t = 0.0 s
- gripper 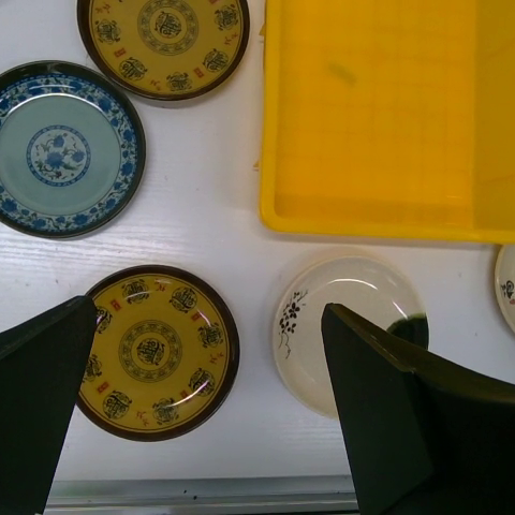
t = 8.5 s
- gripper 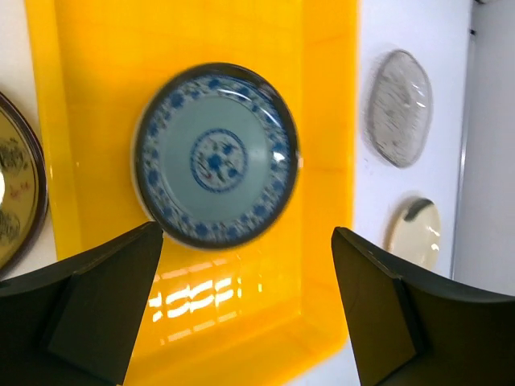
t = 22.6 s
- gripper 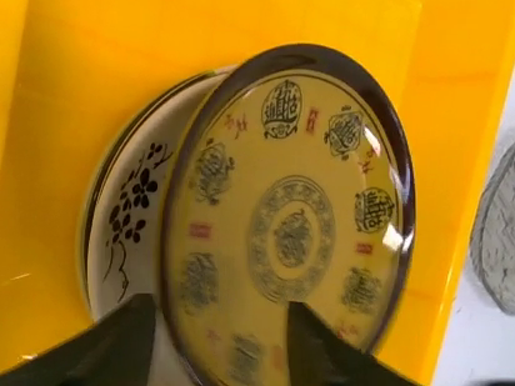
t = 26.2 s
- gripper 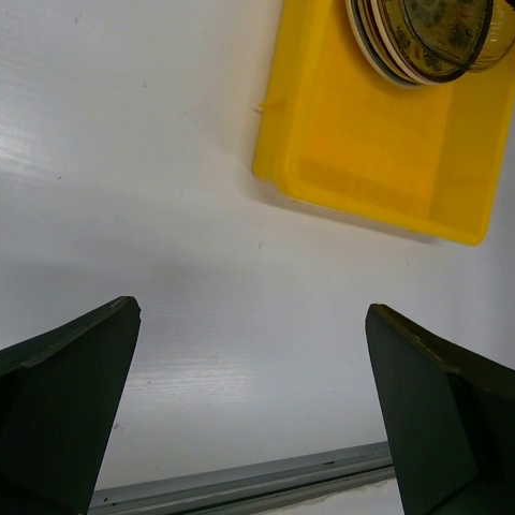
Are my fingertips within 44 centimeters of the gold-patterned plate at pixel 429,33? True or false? True.
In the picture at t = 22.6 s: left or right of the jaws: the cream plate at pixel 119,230 Left.
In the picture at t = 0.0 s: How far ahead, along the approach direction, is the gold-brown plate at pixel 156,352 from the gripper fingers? 9.3 centimeters.
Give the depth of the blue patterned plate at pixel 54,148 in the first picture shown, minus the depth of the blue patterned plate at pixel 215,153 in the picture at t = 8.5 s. 10.2 centimeters.
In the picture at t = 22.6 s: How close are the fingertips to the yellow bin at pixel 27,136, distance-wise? 10.6 centimeters.
